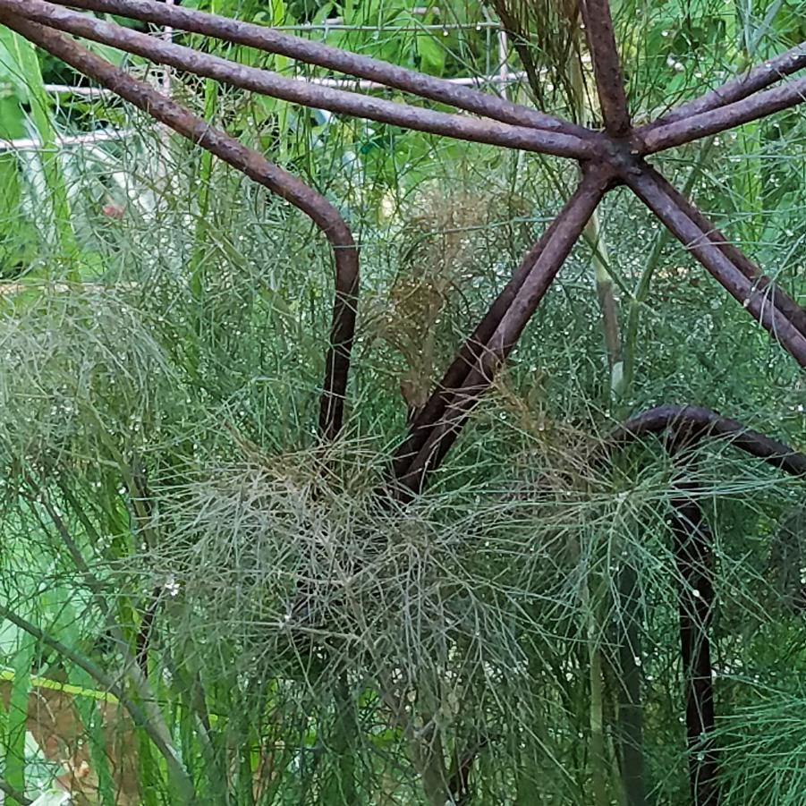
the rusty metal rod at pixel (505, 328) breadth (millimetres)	12
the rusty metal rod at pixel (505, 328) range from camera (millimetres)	842
